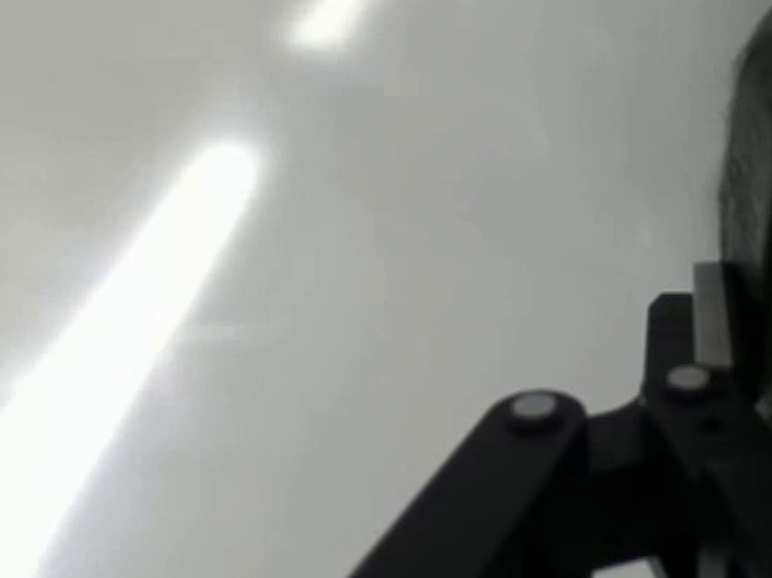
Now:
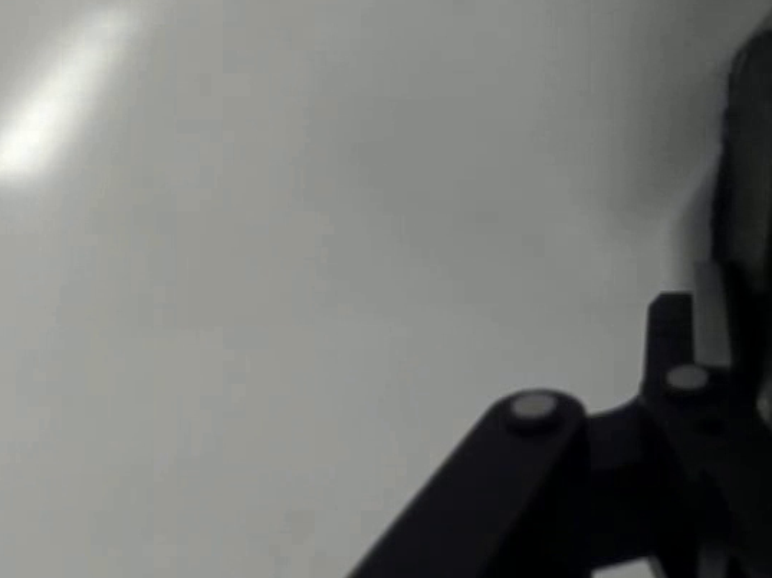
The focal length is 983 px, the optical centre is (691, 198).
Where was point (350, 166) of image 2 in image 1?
out of view
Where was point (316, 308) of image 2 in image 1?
out of view
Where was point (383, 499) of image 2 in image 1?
out of view
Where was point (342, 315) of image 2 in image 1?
out of view
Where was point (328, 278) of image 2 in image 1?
out of view
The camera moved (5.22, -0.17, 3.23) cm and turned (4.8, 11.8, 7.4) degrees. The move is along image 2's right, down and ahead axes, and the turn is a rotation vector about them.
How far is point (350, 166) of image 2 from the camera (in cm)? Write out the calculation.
In image 1: out of view, so can't triangulate
Depth ≈ 17.5 cm
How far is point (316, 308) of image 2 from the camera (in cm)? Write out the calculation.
In image 1: out of view, so can't triangulate
Depth ≈ 18.4 cm
